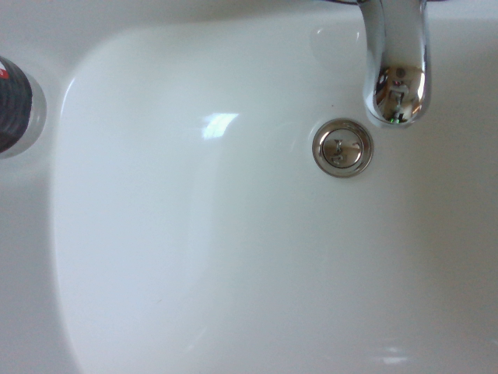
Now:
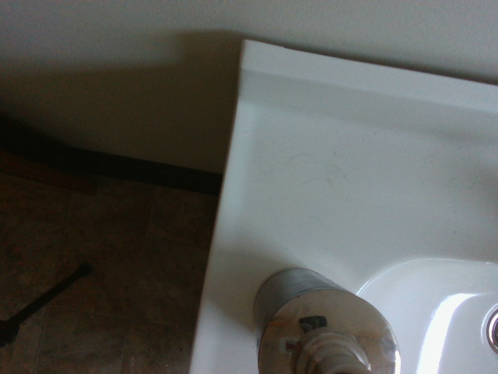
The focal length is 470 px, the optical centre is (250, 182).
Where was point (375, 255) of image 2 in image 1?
[84, 38]
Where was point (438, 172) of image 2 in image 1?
out of view
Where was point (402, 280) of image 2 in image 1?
[120, 62]
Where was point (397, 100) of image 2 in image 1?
out of view
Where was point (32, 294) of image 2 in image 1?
out of view
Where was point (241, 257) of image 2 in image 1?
out of view
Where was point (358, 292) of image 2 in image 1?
[72, 83]
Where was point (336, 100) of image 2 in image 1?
out of view
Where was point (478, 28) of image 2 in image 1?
out of view
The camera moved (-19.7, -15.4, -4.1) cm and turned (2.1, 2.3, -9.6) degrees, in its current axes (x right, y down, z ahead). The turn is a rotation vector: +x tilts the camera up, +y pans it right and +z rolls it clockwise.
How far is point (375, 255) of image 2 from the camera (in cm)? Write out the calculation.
Same point in image 1: (84, 38)
Lens distortion: small
Corrected for the turn = (84, 38) rotated by (-2.1, -2.3, 9.6) degrees = (90, 28)
Disparity in x = 90 - 375 = -285 px
Pixels from centre = 90 - 250 = -160 px
Depth = (focal length * move right - pixels from centre * move ahead) / disparity = (470 * (-19.7) - (-160) * (-4.1)) / (-285) = (-9259 - 656) / (-285) = -9915 / (-285) = 34.8 cm
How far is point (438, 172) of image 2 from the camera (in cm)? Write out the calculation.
Same point in image 1: out of view, so can't triangulate
Depth by eye: about 35.4 cm
